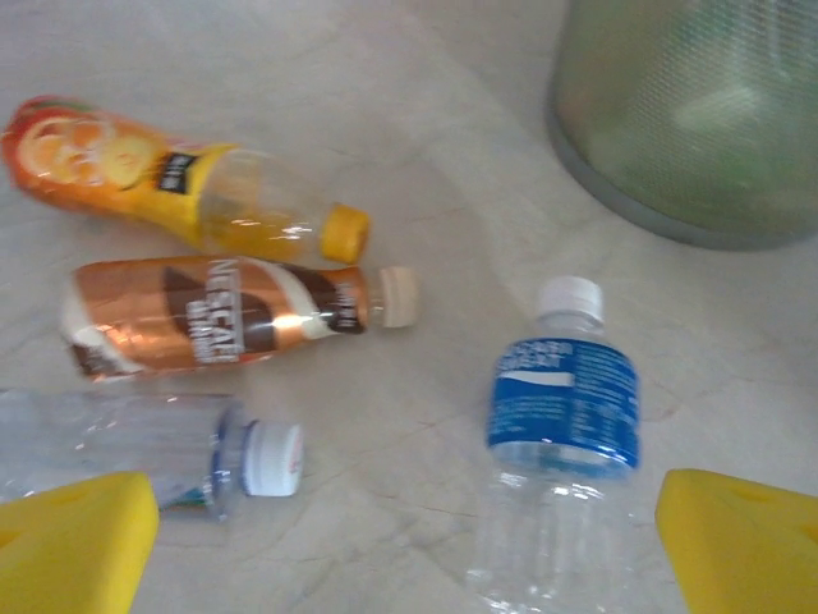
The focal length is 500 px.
Are my fingertips within 3 inches of the blue bottle at 563,409?
no
